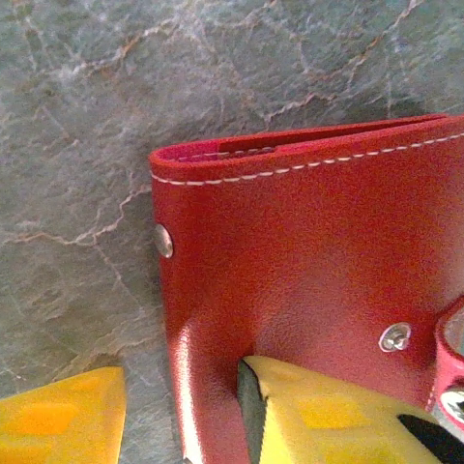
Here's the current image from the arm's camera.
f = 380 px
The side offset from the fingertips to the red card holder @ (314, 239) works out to 2.6 cm to the right.
